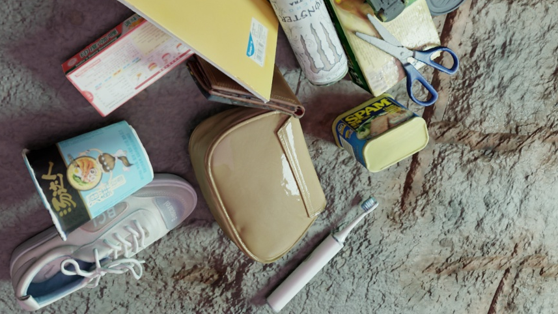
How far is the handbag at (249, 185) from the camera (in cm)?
76.0
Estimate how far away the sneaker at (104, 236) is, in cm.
71.8
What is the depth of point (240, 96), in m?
0.687
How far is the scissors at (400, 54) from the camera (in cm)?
75.0
